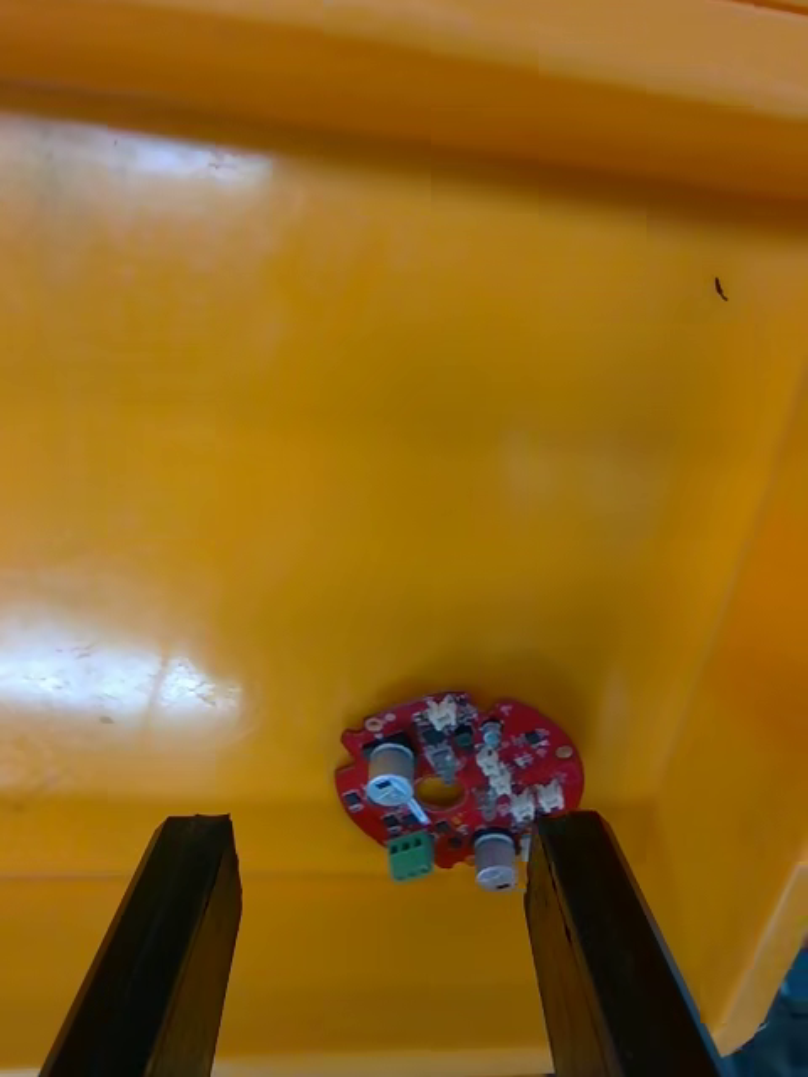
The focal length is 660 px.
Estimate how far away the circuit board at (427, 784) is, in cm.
24.8
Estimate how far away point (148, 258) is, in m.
0.173
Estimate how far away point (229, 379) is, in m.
0.187
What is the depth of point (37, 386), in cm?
18.3
